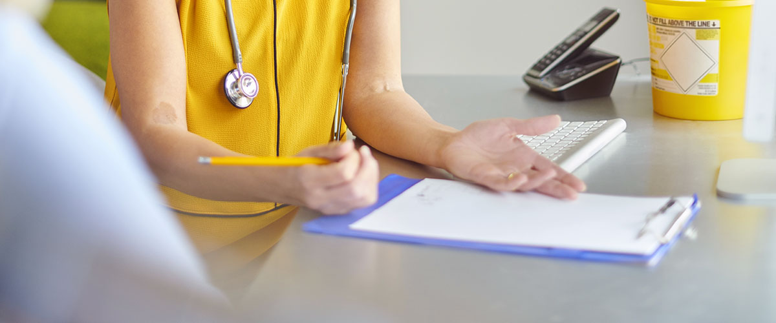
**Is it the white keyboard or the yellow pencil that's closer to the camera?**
the yellow pencil

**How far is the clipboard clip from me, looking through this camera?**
approximately 834 mm

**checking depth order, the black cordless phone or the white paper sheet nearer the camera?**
the white paper sheet

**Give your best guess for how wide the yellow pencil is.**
approximately 6 mm

